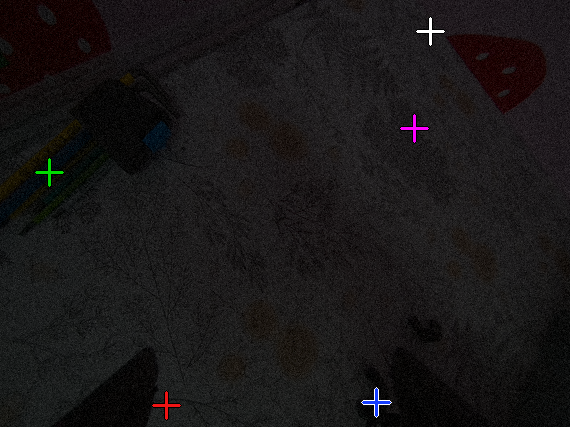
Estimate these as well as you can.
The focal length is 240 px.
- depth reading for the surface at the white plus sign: 391 mm
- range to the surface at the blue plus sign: 204 mm
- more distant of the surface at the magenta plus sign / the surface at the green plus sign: the surface at the magenta plus sign
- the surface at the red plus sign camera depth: 159 mm
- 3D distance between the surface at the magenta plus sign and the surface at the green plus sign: 375 mm
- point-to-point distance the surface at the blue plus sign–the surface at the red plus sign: 171 mm
